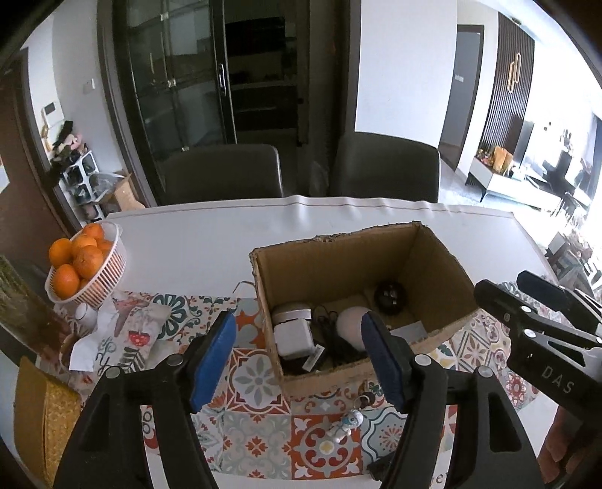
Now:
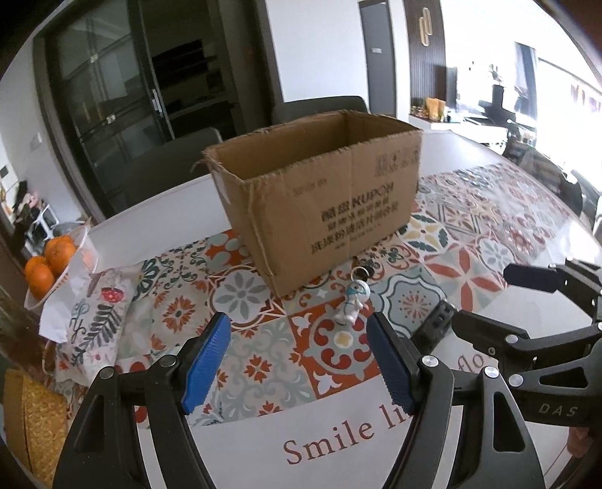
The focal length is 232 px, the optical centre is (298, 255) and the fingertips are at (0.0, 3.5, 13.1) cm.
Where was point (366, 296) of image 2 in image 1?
[356, 426]
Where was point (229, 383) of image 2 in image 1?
[232, 449]
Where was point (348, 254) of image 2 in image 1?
[361, 373]
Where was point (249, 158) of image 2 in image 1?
[300, 268]
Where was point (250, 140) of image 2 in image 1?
[306, 248]
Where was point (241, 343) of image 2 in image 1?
[249, 424]
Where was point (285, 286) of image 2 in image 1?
[295, 388]
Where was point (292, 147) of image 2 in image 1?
[349, 260]
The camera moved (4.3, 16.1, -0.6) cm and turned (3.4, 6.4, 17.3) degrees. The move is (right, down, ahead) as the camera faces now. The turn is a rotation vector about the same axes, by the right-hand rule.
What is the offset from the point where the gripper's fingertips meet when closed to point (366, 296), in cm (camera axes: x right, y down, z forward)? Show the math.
Same point in image 1: (356, 426)
Lens distortion: too large to triangulate
Depth: about 23.6 cm
Right of the camera: about 7.2 cm
Down from the camera: about 4.3 cm
Offset = (right, down, depth) - fingertips = (7.2, 4.3, 23.6) - (0.0, 3.5, 13.1) = (7.2, 0.8, 10.5) cm
Between the fingers? no
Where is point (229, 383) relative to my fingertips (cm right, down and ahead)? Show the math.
Same point in image 1: (232, 449)
Lens distortion: too large to triangulate
Depth: about 20.4 cm
Right of the camera: about -7.1 cm
Down from the camera: about 13.1 cm
Offset = (right, down, depth) - fingertips = (-7.1, 13.1, 20.4) - (0.0, 3.5, 13.1) = (-7.1, 9.6, 7.3) cm
Between the fingers? no
